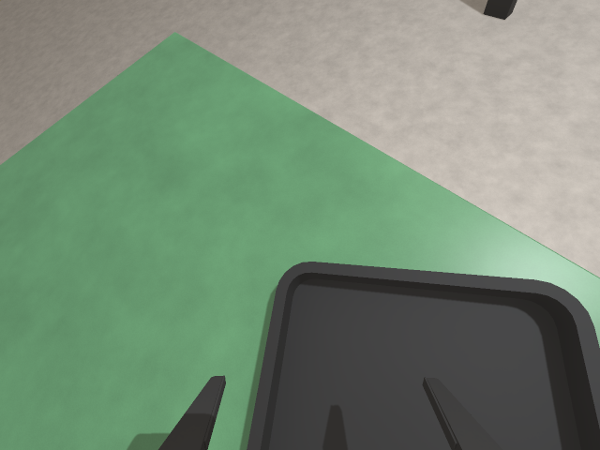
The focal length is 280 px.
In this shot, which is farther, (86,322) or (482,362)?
(86,322)

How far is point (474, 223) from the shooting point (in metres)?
0.205

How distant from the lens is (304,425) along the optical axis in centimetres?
17.3

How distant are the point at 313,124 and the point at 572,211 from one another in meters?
0.930

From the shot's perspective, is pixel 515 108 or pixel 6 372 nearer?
pixel 6 372

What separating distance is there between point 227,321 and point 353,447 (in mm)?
115

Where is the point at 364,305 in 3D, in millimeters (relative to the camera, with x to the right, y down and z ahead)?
(44, 55, 195)

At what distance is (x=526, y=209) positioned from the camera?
0.835m

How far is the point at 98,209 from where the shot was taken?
29.6 cm

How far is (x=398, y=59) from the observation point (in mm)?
1212

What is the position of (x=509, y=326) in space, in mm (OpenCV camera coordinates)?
(127, 62, 171)

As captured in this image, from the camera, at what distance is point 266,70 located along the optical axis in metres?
1.377

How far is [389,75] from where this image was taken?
1184mm

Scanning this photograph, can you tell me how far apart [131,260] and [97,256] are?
0.040 m

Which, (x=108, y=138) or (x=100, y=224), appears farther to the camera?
(x=108, y=138)

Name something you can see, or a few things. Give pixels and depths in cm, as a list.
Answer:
- tray (410, 331): 18.2 cm

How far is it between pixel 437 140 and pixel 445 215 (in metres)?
0.924

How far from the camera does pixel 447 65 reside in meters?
1.138
